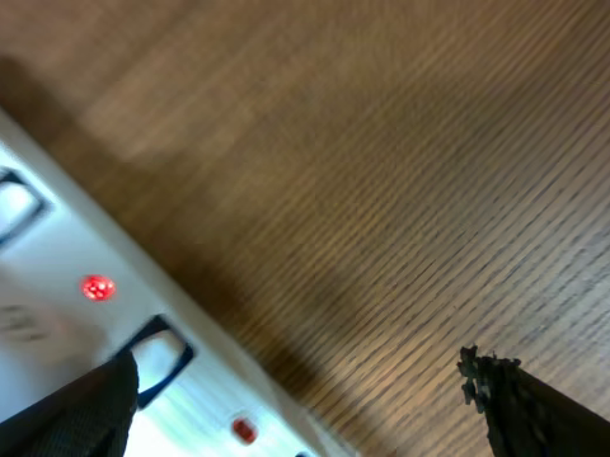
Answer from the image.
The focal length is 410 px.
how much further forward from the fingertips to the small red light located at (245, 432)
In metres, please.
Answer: About 0.005 metres along the axis.
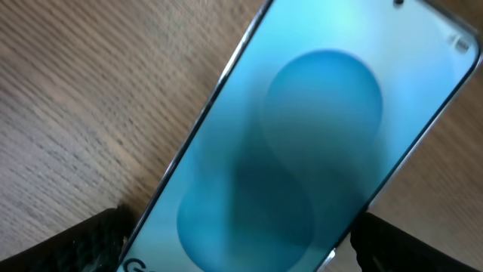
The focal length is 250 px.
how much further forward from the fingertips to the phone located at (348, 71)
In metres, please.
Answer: About 0.016 metres along the axis.
